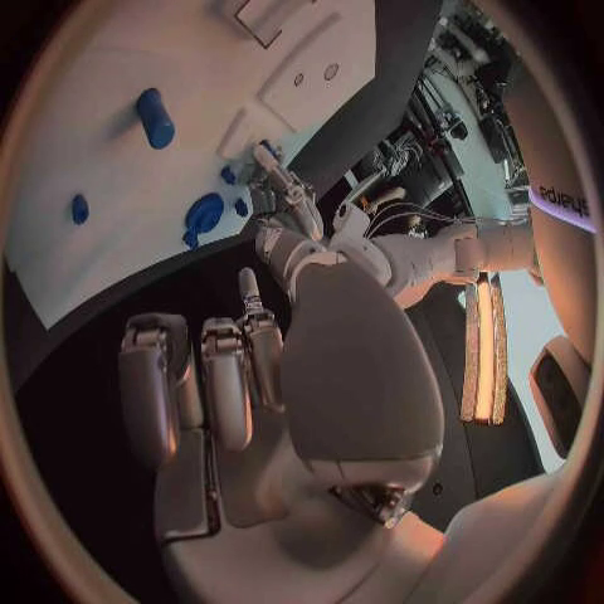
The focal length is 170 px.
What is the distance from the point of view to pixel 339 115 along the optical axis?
0.229 m

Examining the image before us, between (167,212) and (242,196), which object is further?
(242,196)

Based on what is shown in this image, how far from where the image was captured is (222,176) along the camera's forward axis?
180 millimetres

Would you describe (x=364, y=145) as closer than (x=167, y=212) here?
No

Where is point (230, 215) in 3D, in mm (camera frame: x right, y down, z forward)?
(-125, -127, 285)

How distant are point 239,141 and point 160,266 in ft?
0.687

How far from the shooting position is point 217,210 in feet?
0.697

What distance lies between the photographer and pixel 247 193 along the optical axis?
263 millimetres

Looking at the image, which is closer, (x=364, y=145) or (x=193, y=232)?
(x=193, y=232)

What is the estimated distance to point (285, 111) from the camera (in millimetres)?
155

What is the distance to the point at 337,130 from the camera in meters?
0.273

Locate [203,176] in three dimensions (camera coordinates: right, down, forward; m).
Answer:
(-0.112, -0.117, 0.161)

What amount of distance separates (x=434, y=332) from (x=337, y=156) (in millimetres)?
2077

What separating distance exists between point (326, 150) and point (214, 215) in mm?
276

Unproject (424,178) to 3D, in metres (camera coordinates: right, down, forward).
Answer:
(1.035, -0.808, 1.022)

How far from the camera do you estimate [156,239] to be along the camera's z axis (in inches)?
6.73

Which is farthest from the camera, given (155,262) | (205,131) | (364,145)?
(364,145)

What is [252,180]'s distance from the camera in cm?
22.3

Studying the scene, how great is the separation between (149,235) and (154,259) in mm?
50

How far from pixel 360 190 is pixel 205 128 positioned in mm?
1518

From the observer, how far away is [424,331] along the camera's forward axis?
1802mm

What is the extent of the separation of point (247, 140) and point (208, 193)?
0.251ft

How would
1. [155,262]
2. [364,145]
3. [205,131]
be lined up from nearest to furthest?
1. [205,131]
2. [155,262]
3. [364,145]
